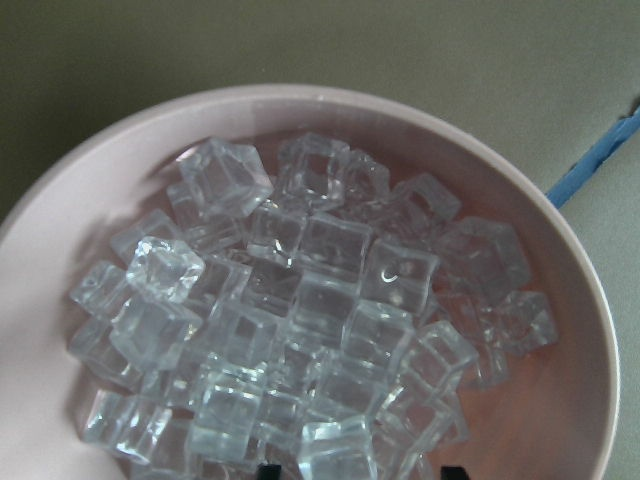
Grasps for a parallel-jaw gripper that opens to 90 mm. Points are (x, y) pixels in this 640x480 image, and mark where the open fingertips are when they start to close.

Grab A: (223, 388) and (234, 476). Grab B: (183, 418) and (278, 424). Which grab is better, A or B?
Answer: B

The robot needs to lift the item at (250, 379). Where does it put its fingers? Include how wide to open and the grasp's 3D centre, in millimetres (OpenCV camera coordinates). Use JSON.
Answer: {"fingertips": [[171, 408], [291, 414]], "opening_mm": 46, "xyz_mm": [-34, 66, 176]}

